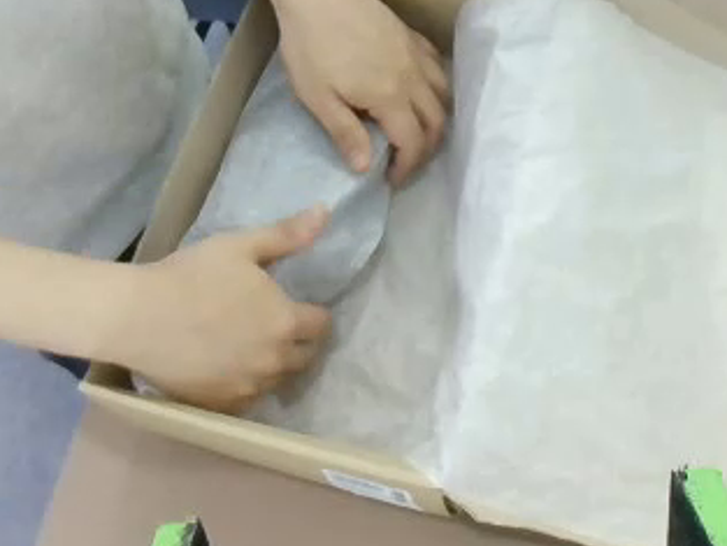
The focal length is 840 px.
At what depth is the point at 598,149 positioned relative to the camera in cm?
47.9

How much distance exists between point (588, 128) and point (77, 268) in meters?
0.30

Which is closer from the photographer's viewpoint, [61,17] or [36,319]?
[36,319]

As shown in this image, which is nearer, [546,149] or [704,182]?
[546,149]

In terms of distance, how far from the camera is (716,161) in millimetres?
520

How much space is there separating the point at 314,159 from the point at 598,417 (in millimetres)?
243

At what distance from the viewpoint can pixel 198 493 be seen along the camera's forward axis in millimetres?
547

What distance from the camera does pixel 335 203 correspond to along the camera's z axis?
1.735 feet

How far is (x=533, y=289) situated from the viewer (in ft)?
1.43

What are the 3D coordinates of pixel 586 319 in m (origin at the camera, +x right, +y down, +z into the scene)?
(0.121, 0.026, 0.449)

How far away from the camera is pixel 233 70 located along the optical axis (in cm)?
55.7

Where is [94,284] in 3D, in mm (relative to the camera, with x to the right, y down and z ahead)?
(-147, 7, 446)

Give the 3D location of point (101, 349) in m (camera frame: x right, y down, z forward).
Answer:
(-0.144, 0.042, 0.449)

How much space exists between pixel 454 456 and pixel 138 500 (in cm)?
25.8

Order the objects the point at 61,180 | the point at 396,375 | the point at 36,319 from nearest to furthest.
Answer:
the point at 36,319 → the point at 396,375 → the point at 61,180

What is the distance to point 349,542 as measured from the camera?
20.40 inches

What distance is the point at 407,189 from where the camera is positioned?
58.3 centimetres

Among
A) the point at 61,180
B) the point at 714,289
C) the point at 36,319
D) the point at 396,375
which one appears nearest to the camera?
the point at 36,319

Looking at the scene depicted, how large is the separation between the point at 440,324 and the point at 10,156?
321 millimetres

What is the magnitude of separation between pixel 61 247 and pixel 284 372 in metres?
0.29

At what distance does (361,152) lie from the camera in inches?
20.59

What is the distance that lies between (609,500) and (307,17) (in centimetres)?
34.2
